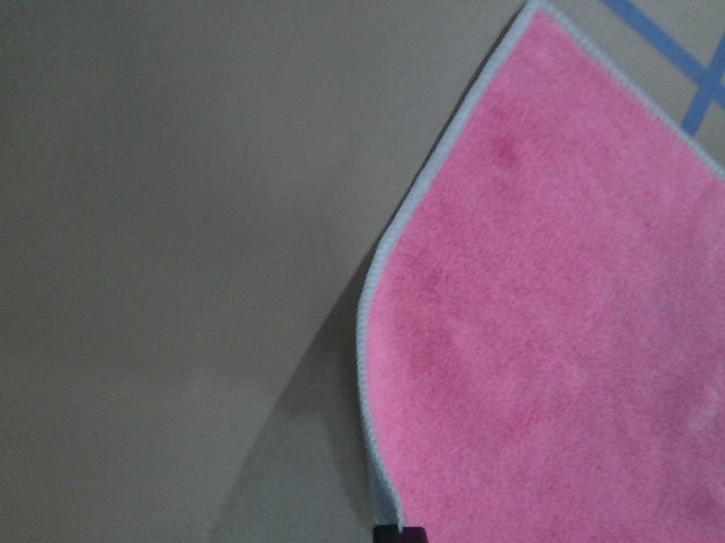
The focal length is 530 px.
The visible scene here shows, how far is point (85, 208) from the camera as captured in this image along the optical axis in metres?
0.19

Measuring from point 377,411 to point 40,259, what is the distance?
0.455 ft

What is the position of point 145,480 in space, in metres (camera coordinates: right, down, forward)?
(-0.081, 0.078, 0.197)

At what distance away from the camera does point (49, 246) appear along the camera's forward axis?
18.6cm

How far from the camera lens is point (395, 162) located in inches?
8.60

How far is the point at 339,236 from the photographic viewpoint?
0.700 ft

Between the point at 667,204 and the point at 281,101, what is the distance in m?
0.19

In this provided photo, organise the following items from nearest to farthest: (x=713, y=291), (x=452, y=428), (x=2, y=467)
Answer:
(x=2, y=467) → (x=452, y=428) → (x=713, y=291)

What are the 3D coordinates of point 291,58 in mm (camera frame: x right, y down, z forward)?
(-28, -84, 205)

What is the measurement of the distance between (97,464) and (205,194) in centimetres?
10.8

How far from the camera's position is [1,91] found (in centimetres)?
18.0

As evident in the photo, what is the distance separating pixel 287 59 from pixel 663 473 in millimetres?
258

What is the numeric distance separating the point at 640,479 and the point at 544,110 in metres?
0.18

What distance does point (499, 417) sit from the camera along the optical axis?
228 millimetres

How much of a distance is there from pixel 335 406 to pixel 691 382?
179 mm

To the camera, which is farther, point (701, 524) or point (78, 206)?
point (701, 524)

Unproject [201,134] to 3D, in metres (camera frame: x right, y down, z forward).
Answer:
(-0.061, -0.053, 0.198)

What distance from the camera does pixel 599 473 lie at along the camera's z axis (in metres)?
0.24

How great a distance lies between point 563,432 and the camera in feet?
0.78

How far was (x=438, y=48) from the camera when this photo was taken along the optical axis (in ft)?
0.73

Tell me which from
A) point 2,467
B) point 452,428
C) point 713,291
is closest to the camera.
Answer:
point 2,467

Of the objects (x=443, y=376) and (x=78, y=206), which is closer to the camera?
(x=78, y=206)

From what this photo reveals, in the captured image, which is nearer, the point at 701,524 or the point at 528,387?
the point at 528,387
